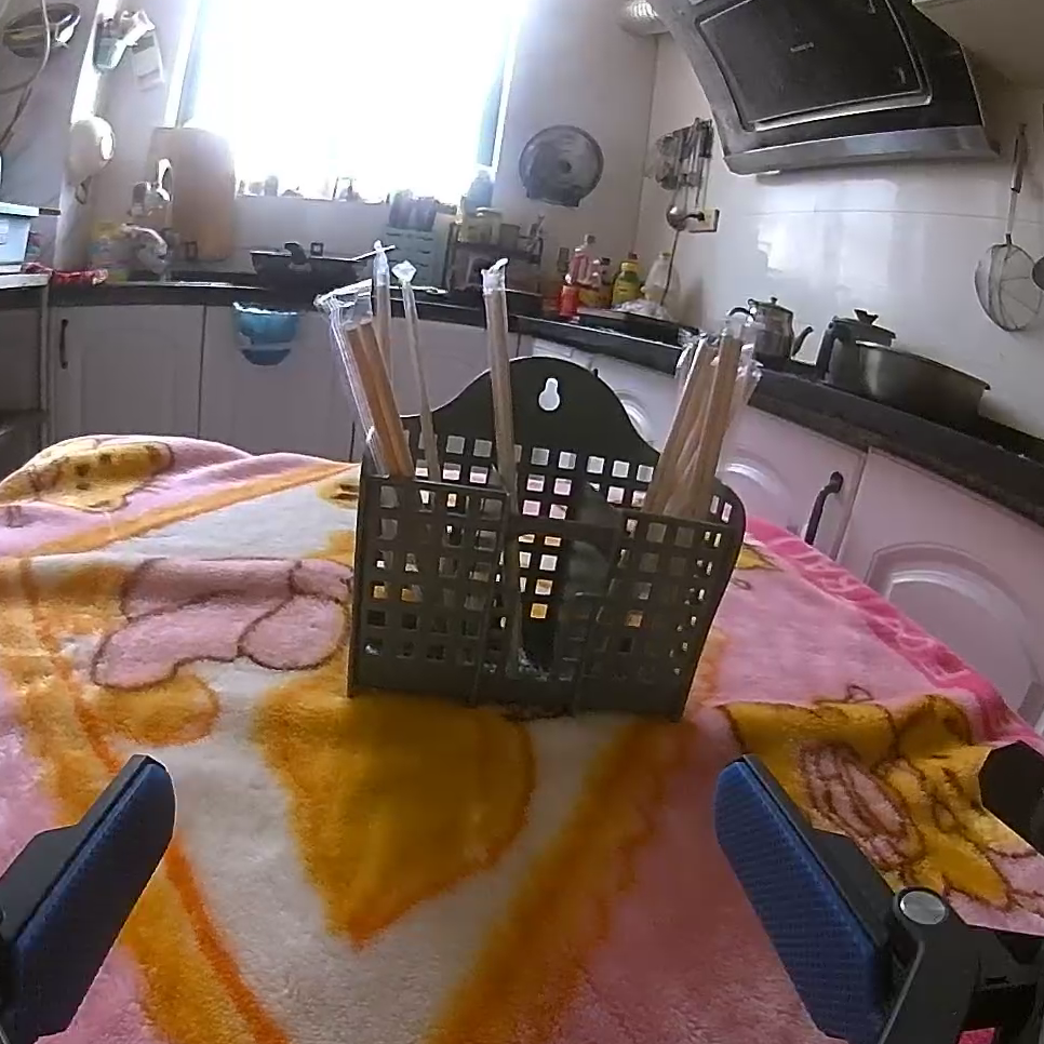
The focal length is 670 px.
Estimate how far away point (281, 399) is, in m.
1.622
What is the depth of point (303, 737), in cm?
27.6
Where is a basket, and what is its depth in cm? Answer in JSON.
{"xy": [617, 585], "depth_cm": 29.7}
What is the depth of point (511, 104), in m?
1.849
